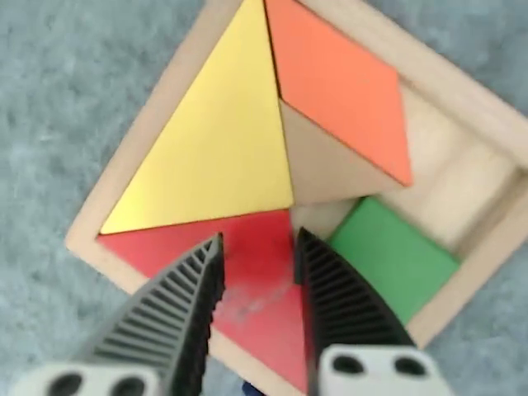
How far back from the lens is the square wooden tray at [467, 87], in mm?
It's about 103 mm away.
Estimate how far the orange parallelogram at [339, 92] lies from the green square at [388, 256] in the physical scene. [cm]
About 5.1 cm, straight-line.
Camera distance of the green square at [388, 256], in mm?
It's roughly 114 mm from the lens.
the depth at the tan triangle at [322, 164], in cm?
11.0 cm or so.
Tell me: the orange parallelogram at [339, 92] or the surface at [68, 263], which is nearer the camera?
The orange parallelogram at [339, 92].
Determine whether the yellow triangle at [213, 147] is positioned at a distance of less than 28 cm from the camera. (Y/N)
Y.
